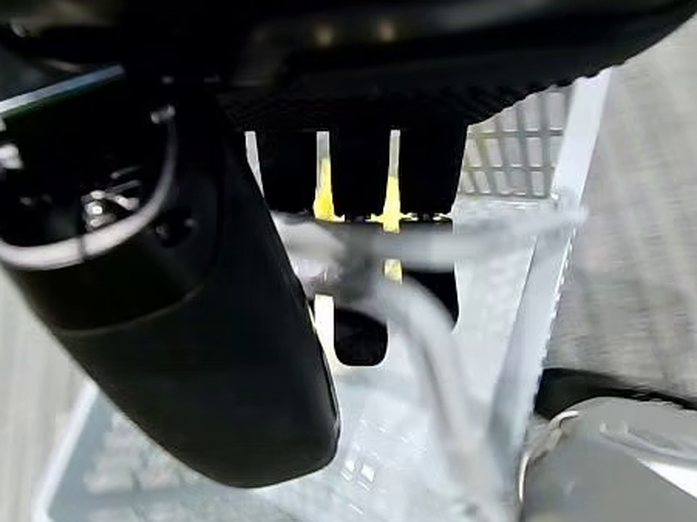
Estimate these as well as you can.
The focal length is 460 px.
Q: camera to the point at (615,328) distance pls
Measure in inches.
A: 23
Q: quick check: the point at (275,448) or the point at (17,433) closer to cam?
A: point at (275,448)
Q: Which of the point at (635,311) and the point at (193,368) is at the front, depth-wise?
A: point at (193,368)
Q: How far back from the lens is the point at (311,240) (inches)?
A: 4
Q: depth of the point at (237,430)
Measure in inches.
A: 3
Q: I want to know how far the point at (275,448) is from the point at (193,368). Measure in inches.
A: 1
